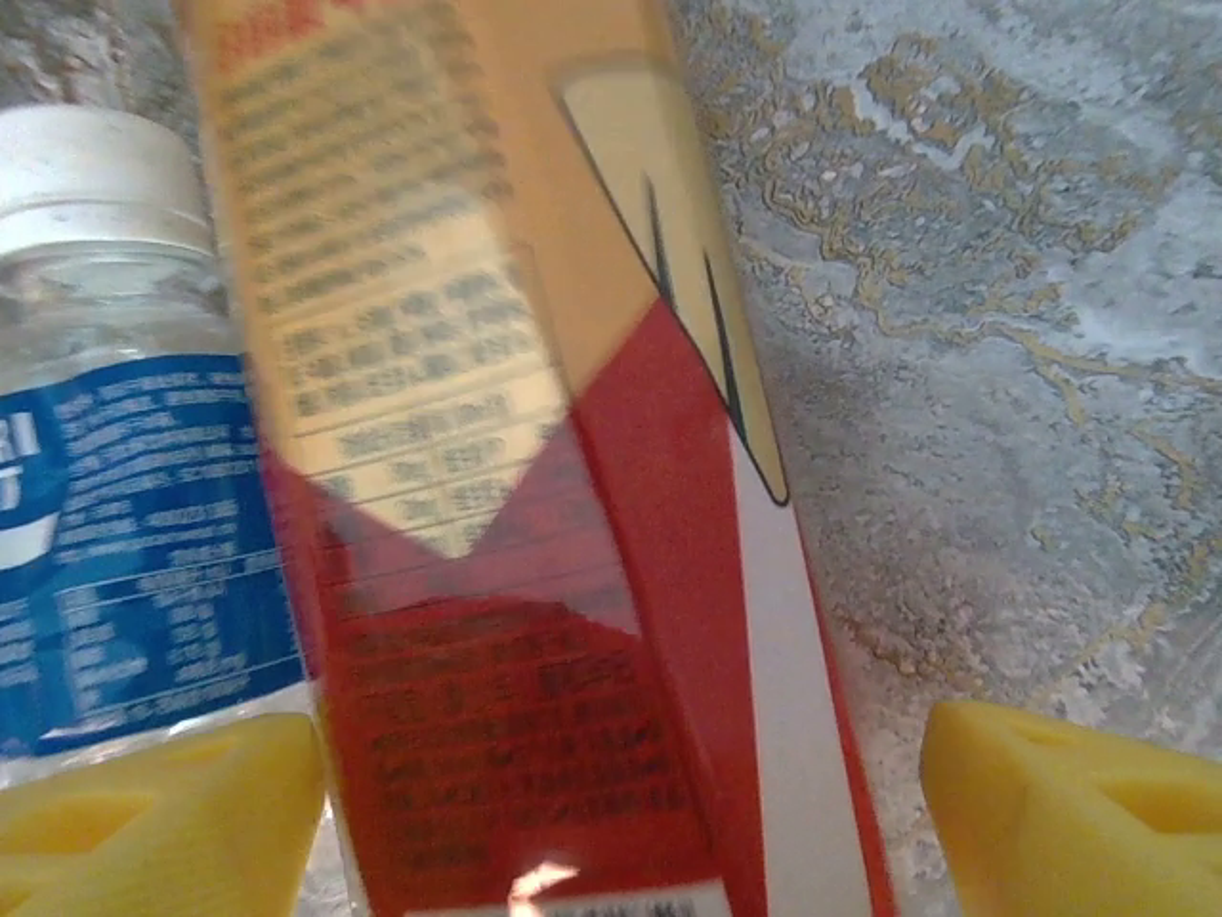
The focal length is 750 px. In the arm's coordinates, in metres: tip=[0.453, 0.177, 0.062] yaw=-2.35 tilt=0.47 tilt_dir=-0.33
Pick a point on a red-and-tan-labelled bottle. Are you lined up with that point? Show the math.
Red-and-tan-labelled bottle: pixel (516, 442)
Where the gripper would land: (621, 741)
Error right in the picture ≈ -0.005 m
Error up in the picture ≈ 0.038 m
Picture right, in the arm's axes = (cos(yaw), sin(yaw)) = (cos(-2.35), sin(-2.35)) = (-0.703, -0.711)
Picture up, in the arm's axes = (-sin(yaw), cos(yaw)) = (0.711, -0.703)
Move = error right × picture right + error up × picture up = -0.005 × (-0.703, -0.711) + 0.038 × (0.711, -0.703) = (0.031, -0.023) m
New position = tip + move = (0.453, 0.177) + (0.031, -0.023) = (0.484, 0.154) m
Length of the move = √(0.031² + (-0.023)²) = 0.039 m
Lined up (within 0.02 m)? 0.039 ≥ 0.02, so no
